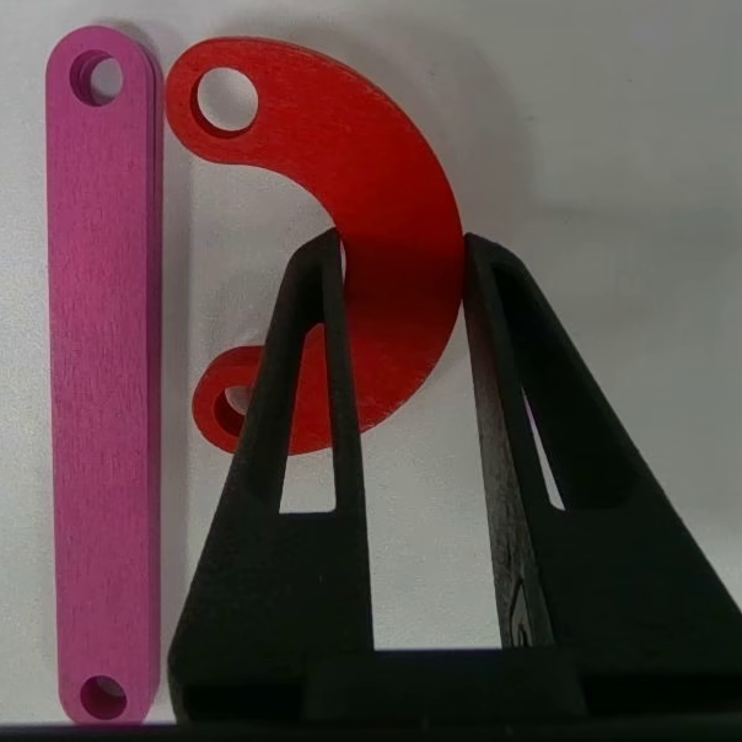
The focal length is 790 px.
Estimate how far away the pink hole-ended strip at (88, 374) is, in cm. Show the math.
Actual size ≈ 2.0 cm
Endpoints: (50, 374), (161, 374)
Size in the image = 161 − 50 = 111 px
Depth = focal length × actual size ÷ size in the image = 790 × 2.0 ÷ 111 = 14.2 cm
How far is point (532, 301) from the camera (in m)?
0.107
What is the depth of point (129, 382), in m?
0.138
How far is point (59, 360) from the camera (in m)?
0.140
